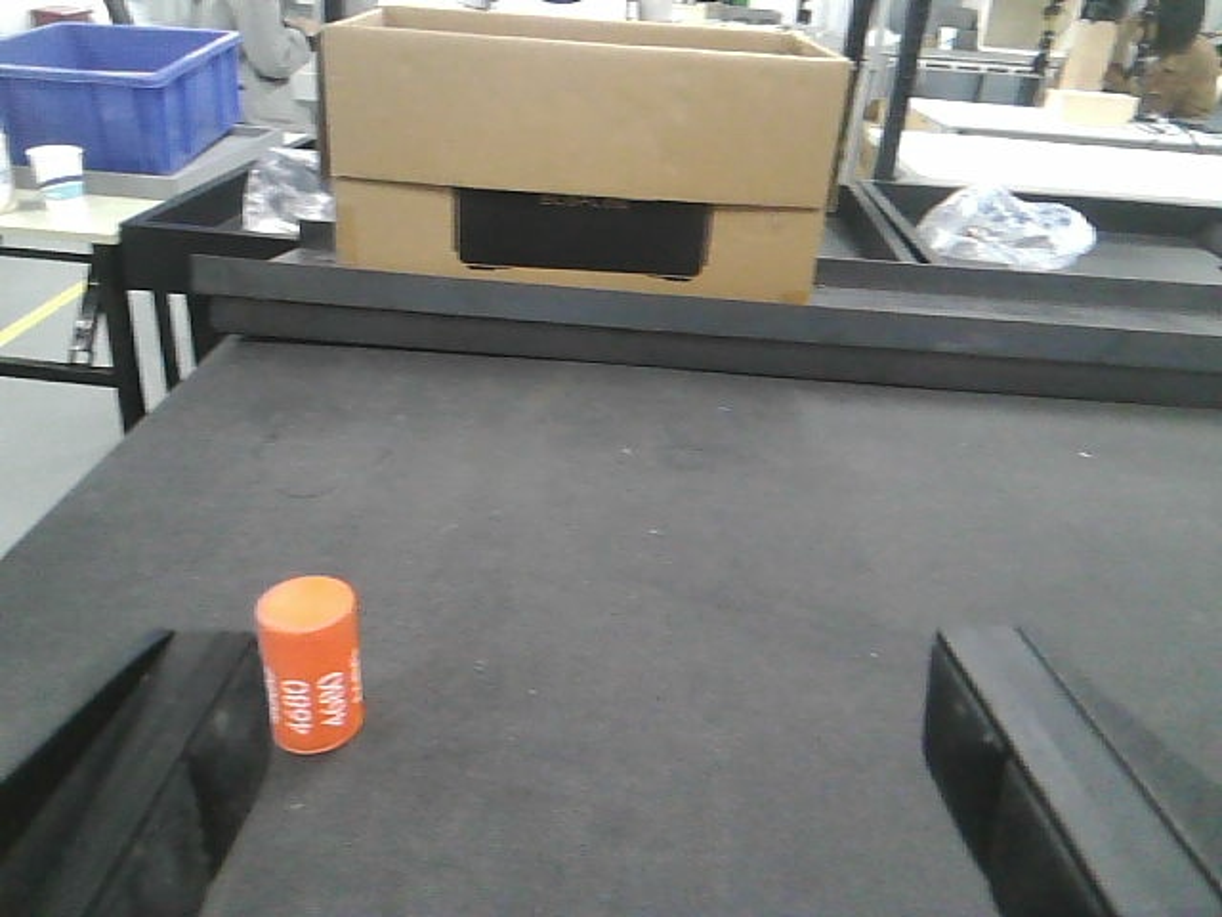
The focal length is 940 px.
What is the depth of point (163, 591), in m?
0.601
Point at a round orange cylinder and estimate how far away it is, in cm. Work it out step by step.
Pixel: (308, 612)
Edge pixels: (305, 578), (315, 753)
Span in pixels = √((315 − 305)² + (753 − 578)²) = 175 px
Real span ≈ 9.0 cm
Distance from the camera = focal length × real span / span in pixels = 940 × 9.0 / 175 = 48.3 cm
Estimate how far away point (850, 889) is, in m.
0.440
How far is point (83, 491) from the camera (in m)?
0.696
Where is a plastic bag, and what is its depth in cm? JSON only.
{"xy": [982, 224], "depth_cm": 163.6}
